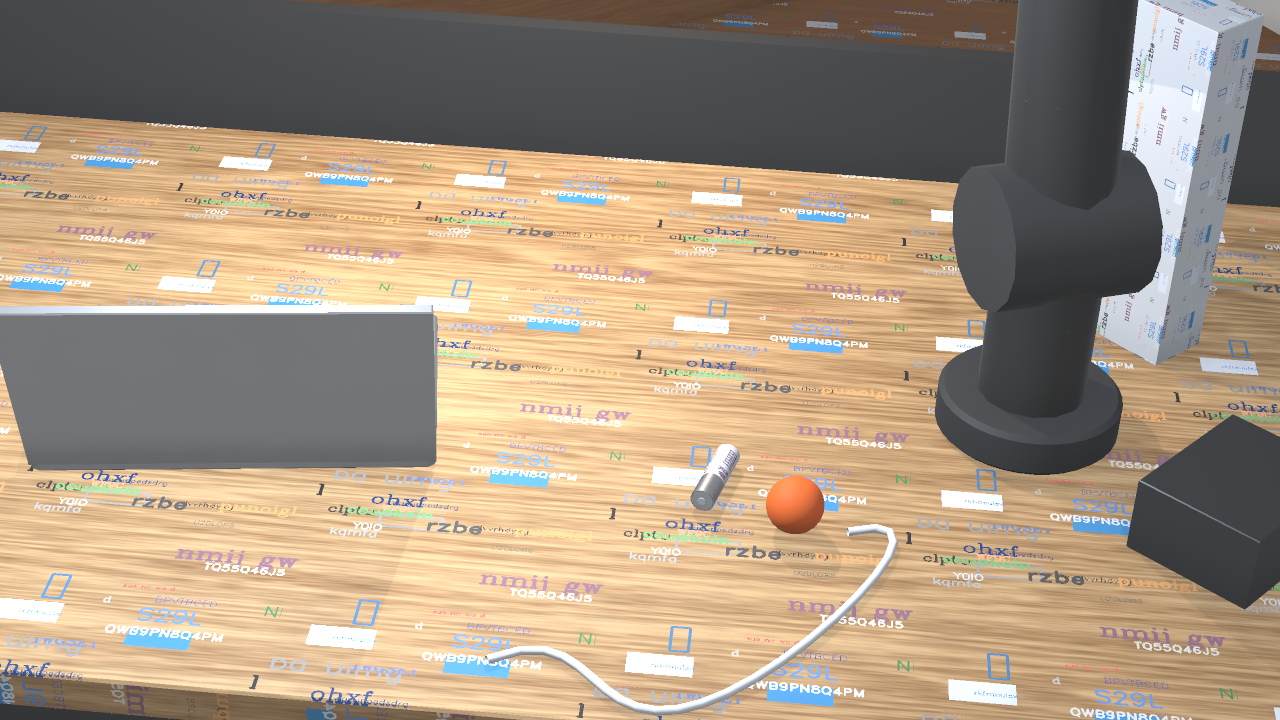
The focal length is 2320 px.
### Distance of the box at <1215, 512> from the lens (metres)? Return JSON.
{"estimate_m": 1.64}

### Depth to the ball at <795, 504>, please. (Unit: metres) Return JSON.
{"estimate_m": 1.68}

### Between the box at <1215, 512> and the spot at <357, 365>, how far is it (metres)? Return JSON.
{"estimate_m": 0.62}

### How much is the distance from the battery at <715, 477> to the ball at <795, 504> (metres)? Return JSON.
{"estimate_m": 0.08}

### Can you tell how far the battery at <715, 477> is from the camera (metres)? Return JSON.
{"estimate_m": 1.73}

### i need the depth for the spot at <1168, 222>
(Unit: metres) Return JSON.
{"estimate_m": 1.85}

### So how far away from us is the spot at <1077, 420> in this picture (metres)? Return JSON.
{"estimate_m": 1.78}

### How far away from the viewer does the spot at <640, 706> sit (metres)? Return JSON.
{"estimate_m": 1.53}

